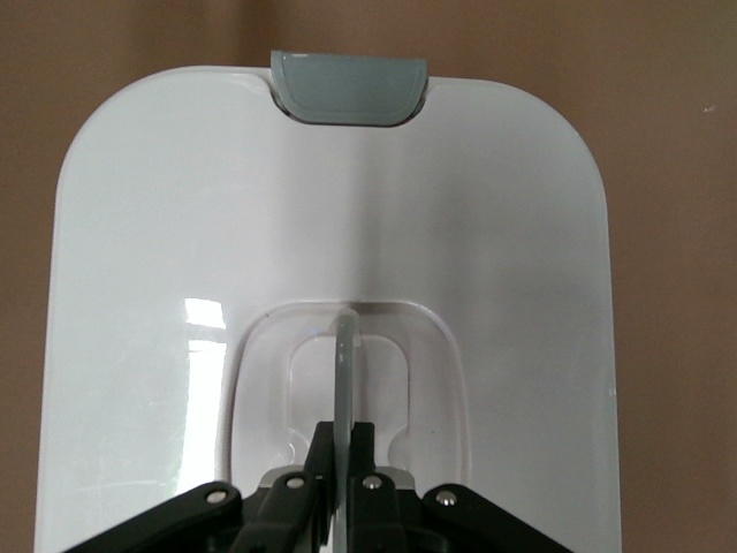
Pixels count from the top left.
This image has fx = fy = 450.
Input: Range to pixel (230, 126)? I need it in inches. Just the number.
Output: 7.8
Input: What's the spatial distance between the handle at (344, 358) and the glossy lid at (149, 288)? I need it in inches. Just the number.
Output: 3.6
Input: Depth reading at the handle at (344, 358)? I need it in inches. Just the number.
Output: 6.7
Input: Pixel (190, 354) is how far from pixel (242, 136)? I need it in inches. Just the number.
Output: 3.9
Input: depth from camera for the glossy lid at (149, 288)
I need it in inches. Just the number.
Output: 7.5
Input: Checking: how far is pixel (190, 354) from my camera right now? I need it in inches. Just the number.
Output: 7.6
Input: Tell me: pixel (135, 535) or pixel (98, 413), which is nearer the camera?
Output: pixel (135, 535)
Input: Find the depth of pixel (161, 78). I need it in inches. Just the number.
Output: 7.6
